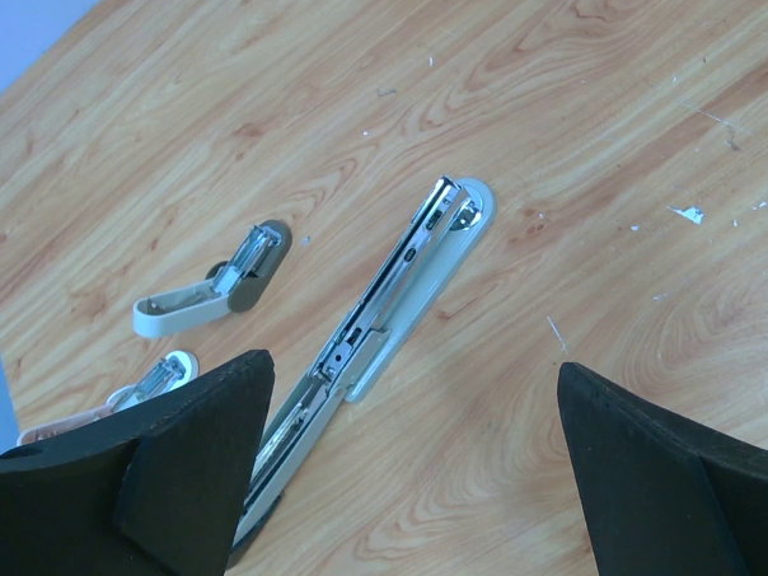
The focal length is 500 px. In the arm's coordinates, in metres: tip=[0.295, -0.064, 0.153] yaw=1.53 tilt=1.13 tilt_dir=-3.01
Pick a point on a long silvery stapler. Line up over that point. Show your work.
Long silvery stapler: pixel (453, 218)
Where the gripper would land: (501, 395)
Gap right in the picture ≈ -0.022 m
Gap up in the picture ≈ 0.099 m
Picture right, in the arm's axes = (cos(yaw), sin(yaw)) = (cos(1.53), sin(1.53)) = (0.041, 0.999)
Picture up, in the arm's axes = (-sin(yaw), cos(yaw)) = (-0.999, 0.041)
Move = gap right * picture right + gap up * picture up = -0.022 * (0.041, 0.999) + 0.099 * (-0.999, 0.041) = (-0.100, -0.018) m
Target = tip + move = (0.295, -0.064) + (-0.100, -0.018) = (0.195, -0.082) m
Distance to move = sqrt((-0.100)^2 + (-0.018)^2) = 0.102 m
Already lined up (within 0.02 m)? 0.102 >= 0.02, so no
